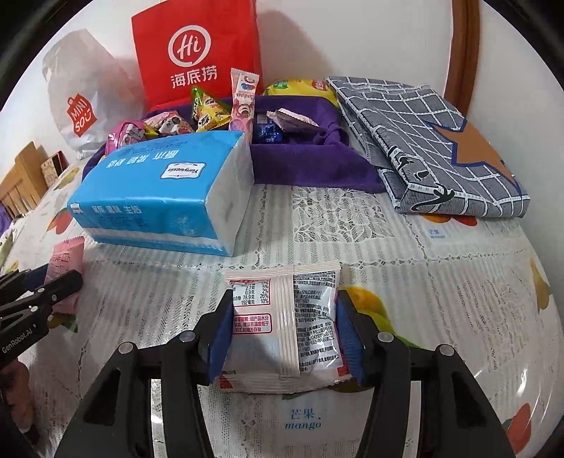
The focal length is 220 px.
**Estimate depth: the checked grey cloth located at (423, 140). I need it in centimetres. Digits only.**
22.5

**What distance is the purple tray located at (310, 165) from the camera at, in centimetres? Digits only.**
17.8

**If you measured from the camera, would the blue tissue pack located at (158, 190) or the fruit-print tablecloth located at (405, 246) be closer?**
blue tissue pack

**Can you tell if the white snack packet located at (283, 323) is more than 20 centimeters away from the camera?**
No.

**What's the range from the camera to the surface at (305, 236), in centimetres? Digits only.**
15.5

